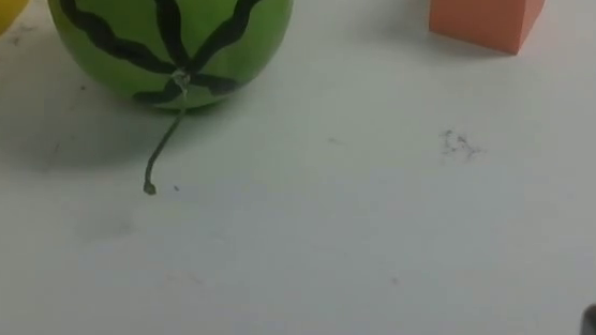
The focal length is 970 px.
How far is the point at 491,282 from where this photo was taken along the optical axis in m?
0.273

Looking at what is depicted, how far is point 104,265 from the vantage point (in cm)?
27.6

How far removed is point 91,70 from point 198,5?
0.044 metres

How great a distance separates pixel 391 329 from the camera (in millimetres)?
263

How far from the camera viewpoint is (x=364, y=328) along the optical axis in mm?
263

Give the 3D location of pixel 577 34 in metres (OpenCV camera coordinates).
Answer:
(0.102, -0.048, 0.349)

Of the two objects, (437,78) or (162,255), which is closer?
(162,255)

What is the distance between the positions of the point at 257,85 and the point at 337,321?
0.340 ft

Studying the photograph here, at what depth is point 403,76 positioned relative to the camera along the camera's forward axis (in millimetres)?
338

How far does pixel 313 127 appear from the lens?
0.320 m

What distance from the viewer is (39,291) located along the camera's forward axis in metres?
0.272

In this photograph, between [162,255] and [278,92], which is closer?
[162,255]

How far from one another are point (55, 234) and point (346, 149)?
3.69 inches

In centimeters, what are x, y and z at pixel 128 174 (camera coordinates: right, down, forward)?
(-5.2, 0.2, 30.2)

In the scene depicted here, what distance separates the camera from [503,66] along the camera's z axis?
33.8 cm

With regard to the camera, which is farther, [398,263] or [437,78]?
[437,78]

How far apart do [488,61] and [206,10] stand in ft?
0.366

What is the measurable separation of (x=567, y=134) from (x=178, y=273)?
0.134 metres

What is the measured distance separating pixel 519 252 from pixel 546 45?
9.8 centimetres

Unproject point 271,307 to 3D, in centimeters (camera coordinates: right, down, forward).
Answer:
(-0.7, 3.9, 26.9)

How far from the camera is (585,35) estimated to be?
0.349 meters
